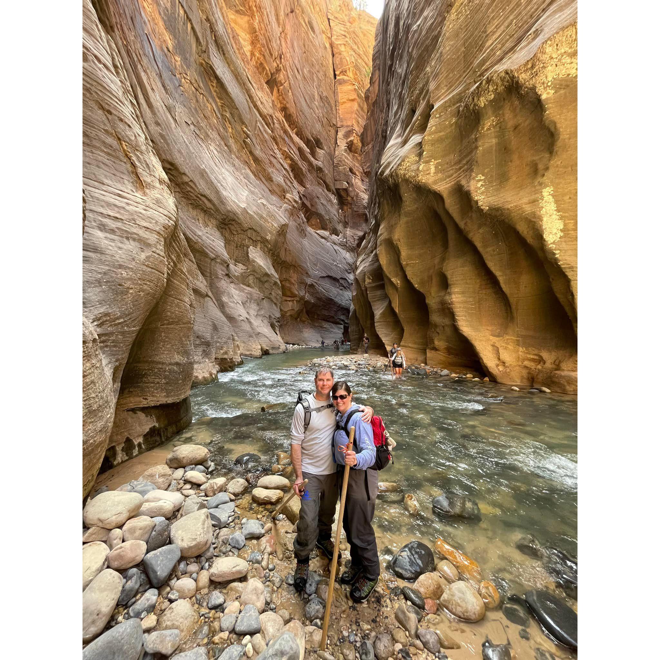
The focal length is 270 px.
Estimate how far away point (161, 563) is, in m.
2.012
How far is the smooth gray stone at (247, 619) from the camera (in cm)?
176.8
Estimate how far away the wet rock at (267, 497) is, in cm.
305.1
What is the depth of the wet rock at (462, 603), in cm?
197.8
